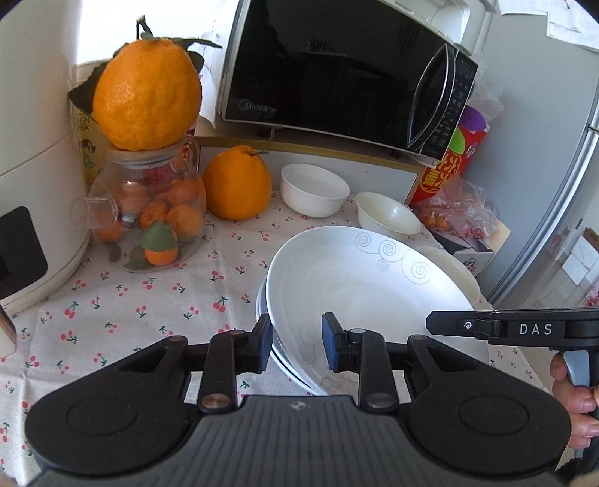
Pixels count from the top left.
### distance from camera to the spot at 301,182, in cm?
46.3 cm

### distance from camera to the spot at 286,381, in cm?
21.7 cm

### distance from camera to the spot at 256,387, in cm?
20.4 cm

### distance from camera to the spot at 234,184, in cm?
32.6 cm

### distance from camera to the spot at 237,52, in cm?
27.6 cm

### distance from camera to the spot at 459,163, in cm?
72.7 cm

